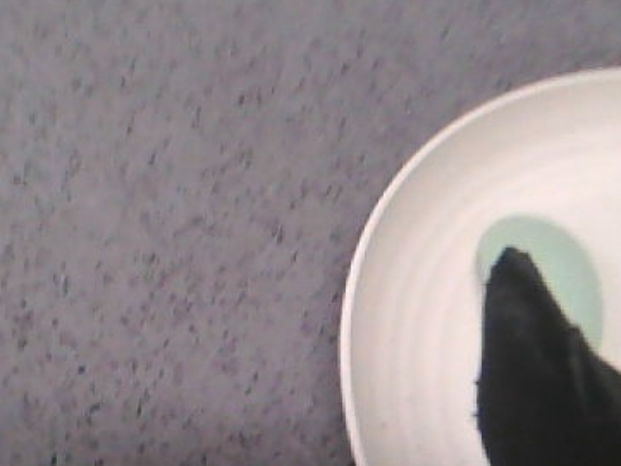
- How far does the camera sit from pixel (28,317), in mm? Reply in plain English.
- Estimated at 269 mm.
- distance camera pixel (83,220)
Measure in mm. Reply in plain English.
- 288 mm from the camera.
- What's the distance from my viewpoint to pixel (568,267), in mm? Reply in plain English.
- That's 271 mm.
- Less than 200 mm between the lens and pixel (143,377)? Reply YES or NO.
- NO
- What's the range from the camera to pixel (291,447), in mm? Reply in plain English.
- Close to 254 mm.
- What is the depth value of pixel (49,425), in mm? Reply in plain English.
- Depth: 252 mm.
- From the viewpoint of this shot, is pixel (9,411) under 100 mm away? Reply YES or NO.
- NO
